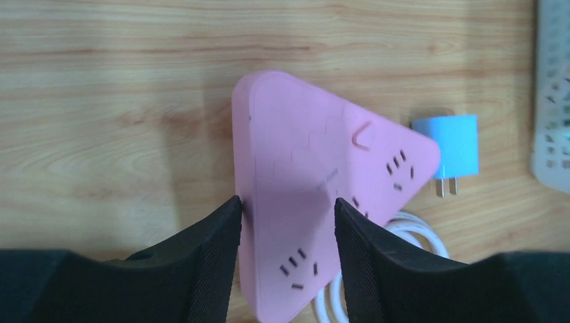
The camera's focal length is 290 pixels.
| the white power strip z-depth | 0.23 m. |
| gap fingertips the charger | 0.13 m. |
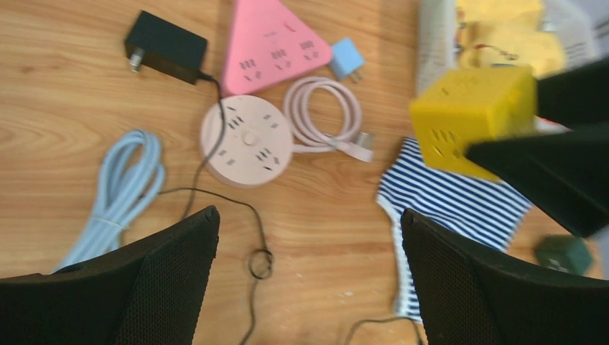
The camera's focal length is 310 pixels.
| the black plug z-depth | 0.32 m. |
| gap fingertips the power strip at (278, 49) | 0.28 m. |
